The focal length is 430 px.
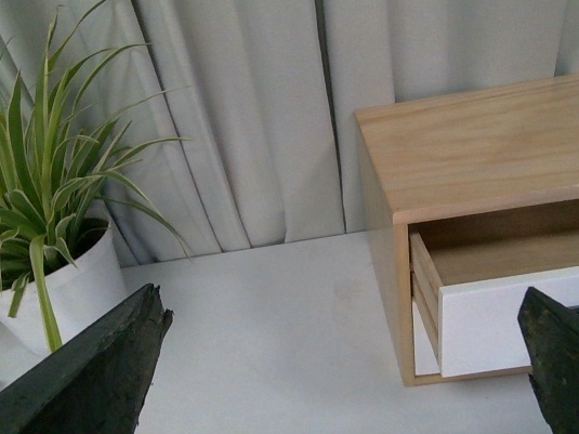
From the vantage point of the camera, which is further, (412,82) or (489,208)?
(412,82)

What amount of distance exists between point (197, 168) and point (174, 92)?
112mm

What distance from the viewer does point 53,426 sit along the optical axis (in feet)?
0.211

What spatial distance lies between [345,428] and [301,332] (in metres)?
0.142

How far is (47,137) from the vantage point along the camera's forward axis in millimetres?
483

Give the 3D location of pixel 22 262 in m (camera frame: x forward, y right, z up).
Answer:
(0.481, -0.298, -0.051)

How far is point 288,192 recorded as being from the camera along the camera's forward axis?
64.2 centimetres

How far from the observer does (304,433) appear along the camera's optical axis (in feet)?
1.365

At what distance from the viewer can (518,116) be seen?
457mm

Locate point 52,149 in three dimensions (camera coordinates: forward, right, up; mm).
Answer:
(491, -269, 76)

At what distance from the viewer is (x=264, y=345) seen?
1.730 feet

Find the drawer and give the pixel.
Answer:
[512,317]

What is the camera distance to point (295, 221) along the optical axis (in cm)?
67.8

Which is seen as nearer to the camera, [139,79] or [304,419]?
[304,419]

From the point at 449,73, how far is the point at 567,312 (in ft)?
1.788

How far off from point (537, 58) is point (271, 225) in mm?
433

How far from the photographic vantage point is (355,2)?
498 millimetres
